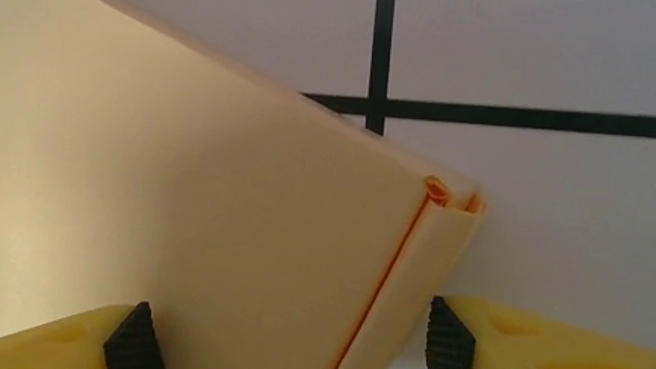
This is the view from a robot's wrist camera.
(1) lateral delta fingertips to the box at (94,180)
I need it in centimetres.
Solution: 3.4 centimetres to the left
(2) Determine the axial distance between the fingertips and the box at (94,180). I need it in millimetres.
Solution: 20 millimetres
